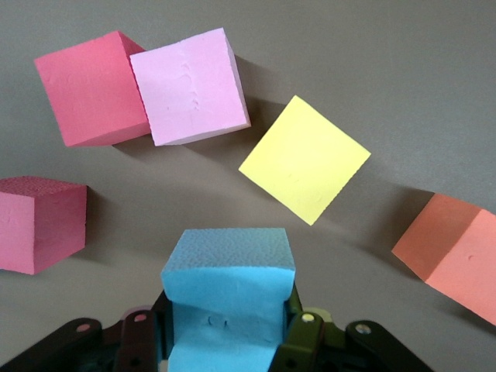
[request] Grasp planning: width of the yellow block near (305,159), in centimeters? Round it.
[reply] Roughly 6 centimeters
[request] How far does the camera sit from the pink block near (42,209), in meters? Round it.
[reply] Roughly 0.22 meters
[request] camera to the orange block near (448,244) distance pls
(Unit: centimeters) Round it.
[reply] Roughly 20 centimeters
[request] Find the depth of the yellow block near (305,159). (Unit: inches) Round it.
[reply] Roughly 8 inches
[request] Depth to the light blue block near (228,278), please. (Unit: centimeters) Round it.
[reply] Roughly 13 centimeters
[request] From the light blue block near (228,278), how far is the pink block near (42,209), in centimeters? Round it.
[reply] Roughly 17 centimeters
